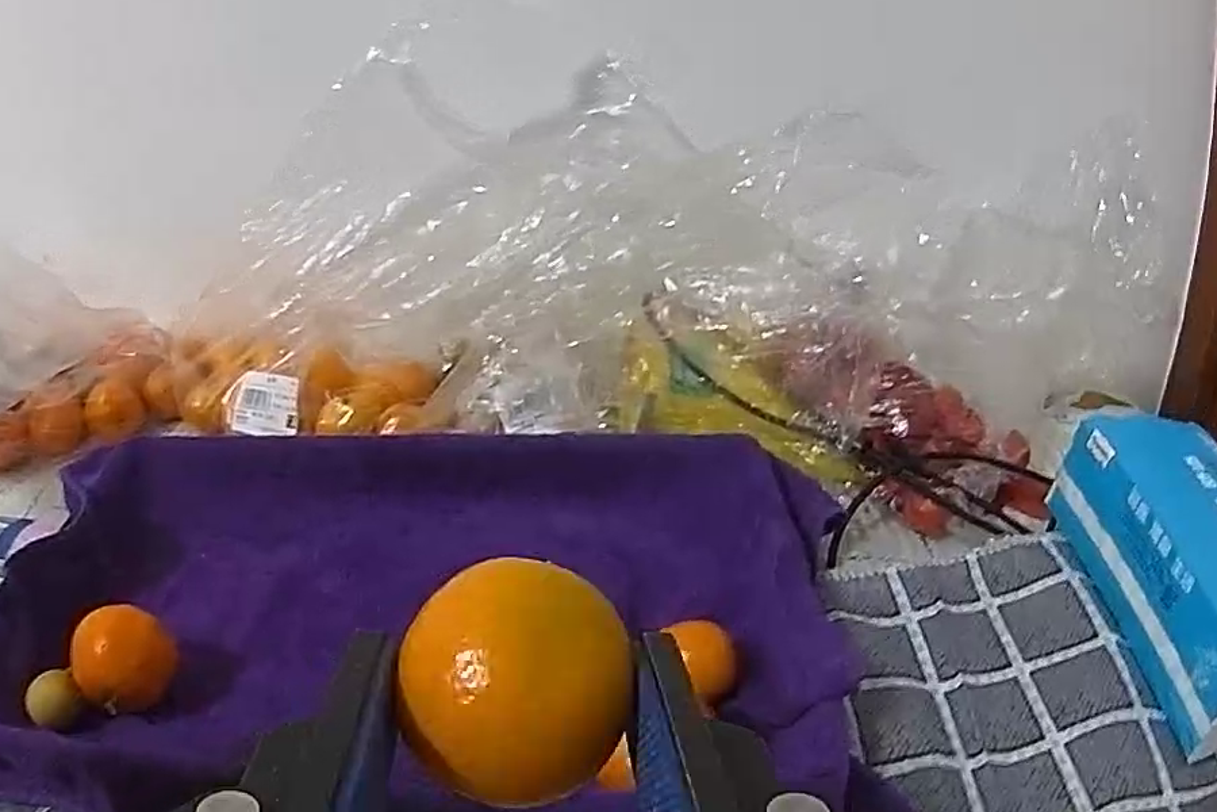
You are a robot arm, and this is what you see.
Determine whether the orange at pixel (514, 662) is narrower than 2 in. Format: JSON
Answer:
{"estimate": true}
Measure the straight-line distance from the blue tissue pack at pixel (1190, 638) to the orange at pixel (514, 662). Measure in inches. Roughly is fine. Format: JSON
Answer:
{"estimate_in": 11}
